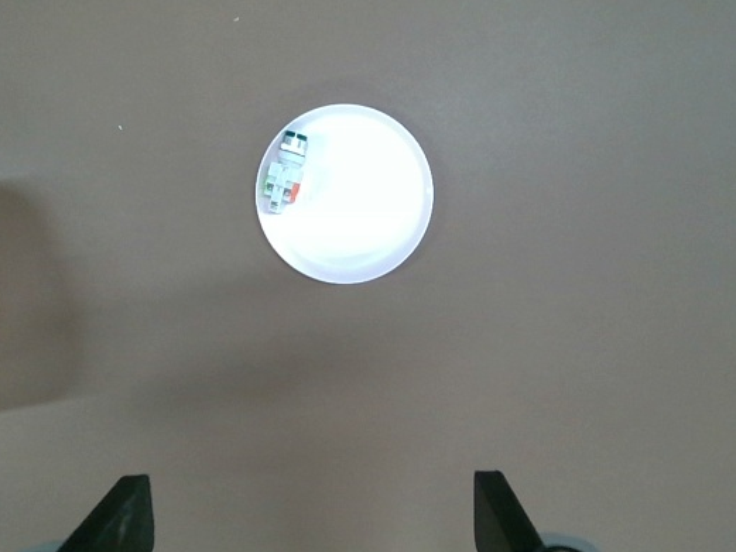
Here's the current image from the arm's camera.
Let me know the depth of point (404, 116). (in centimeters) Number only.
57.2
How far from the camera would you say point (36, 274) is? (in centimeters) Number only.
59.9
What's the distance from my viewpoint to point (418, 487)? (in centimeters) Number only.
63.5
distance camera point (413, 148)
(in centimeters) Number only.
56.7
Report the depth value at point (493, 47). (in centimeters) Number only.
56.1
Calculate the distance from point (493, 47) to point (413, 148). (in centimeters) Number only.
13.0
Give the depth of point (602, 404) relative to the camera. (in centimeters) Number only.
61.8
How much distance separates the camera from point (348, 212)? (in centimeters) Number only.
58.6
